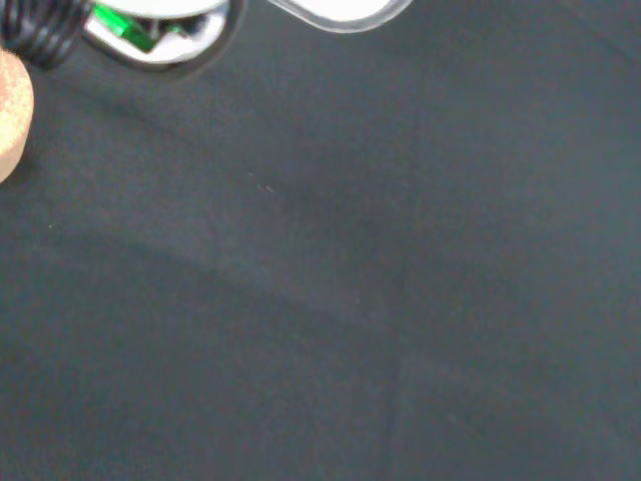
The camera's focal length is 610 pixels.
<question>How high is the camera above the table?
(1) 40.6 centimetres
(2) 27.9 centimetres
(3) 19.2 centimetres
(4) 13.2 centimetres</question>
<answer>2</answer>
